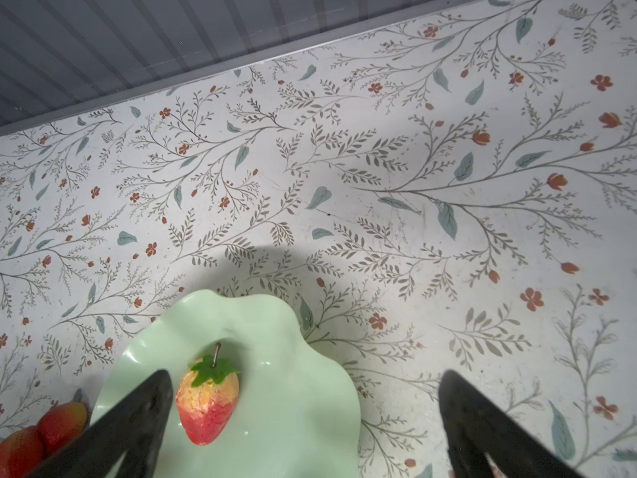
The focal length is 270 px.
1. Suppose the image is cut in two down the middle and only the left piece is saved. Is the red strawberry @ column 207, row 405 in the saved piece?
yes
2. Would you agree or disagree that, from the camera's view, the red strawberry @ column 207, row 405 is not on the gripper's right?
agree
